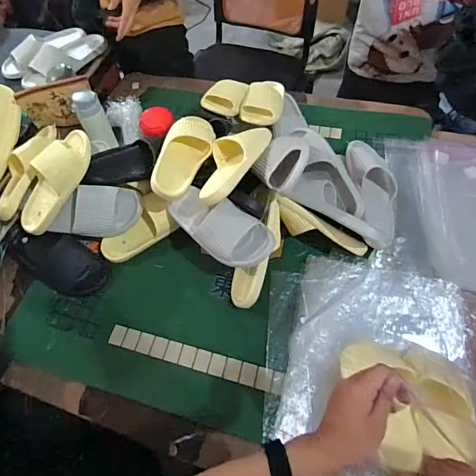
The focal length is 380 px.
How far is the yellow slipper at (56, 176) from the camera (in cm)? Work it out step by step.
Edges: (85, 133), (20, 225)
Actual size across the view: about 25.5 cm
Size in pixels = sqrt((85 - 20)^2 + (225 - 133)^2) = 113 px
Depth = focal length * actual size / size in pixels = 380 * 25.5 / 113 = 85.8 cm
